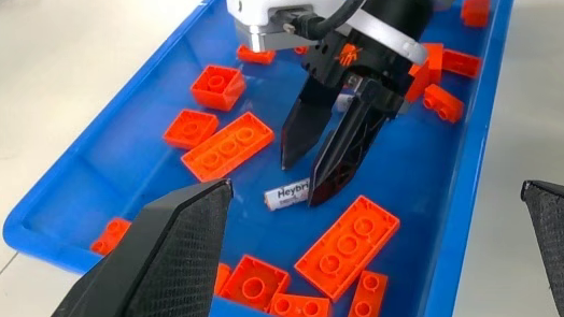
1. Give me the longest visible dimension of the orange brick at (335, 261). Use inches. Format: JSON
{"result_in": 2}
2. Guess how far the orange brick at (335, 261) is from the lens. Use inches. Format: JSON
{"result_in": 9}
